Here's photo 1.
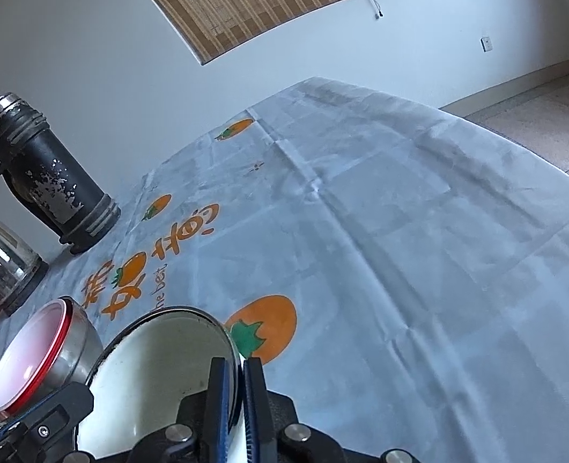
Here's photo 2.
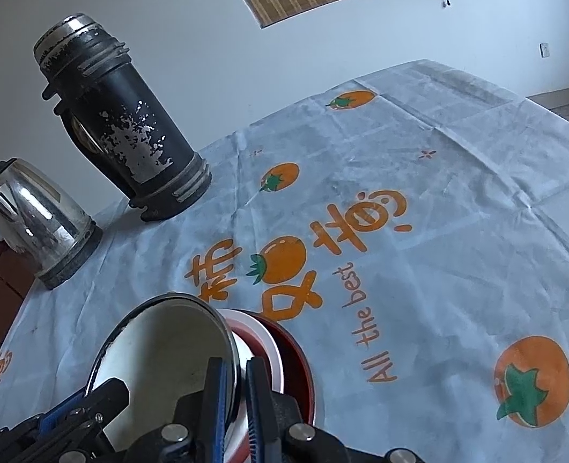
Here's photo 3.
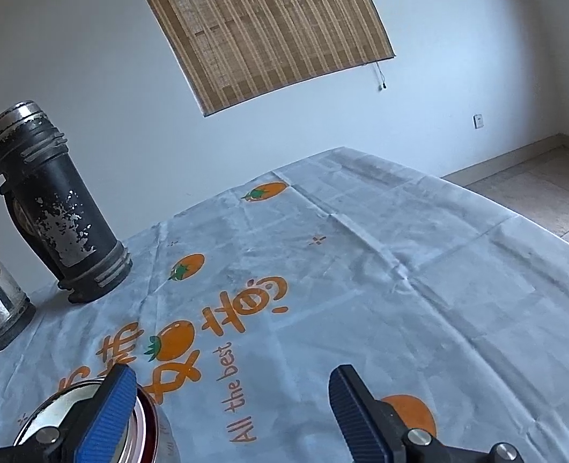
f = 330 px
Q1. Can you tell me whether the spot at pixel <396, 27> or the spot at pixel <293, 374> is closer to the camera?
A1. The spot at pixel <293, 374>.

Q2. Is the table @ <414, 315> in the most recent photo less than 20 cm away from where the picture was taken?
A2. Nope.

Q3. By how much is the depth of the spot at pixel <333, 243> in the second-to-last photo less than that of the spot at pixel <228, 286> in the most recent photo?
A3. 7 cm.

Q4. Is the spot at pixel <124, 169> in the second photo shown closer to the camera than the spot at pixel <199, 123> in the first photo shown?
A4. Yep.

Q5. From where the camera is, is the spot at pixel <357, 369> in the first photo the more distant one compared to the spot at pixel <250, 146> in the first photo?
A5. Nope.

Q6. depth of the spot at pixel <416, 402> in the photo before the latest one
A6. 16 cm.

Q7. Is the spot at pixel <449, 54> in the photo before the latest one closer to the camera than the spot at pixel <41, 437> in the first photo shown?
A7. Nope.

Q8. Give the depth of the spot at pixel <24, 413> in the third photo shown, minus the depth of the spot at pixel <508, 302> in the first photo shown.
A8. 11 cm.

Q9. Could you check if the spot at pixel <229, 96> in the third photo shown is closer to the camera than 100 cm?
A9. Nope.

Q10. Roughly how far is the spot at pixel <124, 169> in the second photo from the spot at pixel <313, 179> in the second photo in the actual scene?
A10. 26 cm.

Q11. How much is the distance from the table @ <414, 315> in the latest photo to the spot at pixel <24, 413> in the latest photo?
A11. 42 cm.

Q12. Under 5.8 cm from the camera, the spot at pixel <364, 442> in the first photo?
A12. Nope.

